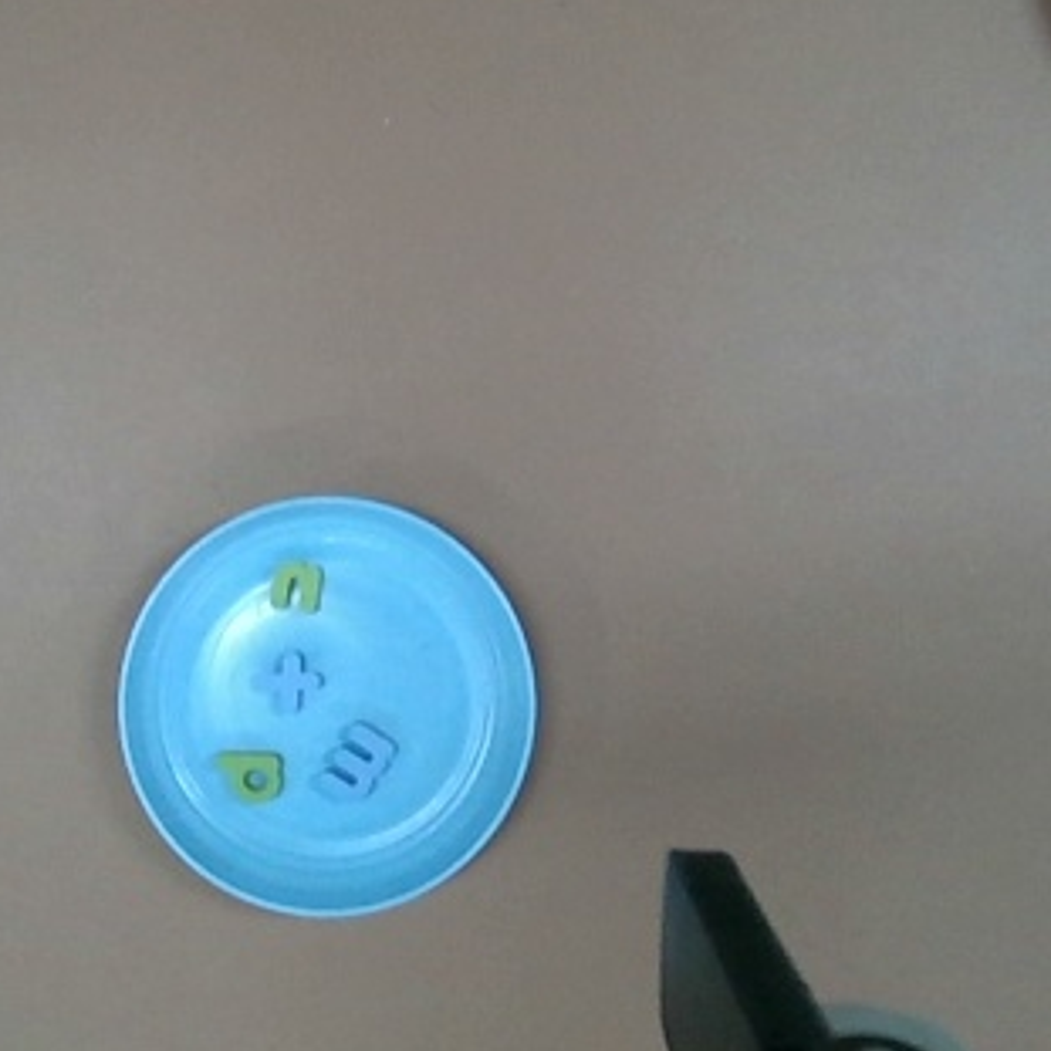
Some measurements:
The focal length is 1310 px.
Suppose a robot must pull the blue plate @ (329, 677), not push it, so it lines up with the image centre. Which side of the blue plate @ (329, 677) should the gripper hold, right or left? right
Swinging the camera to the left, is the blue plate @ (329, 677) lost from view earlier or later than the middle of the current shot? later
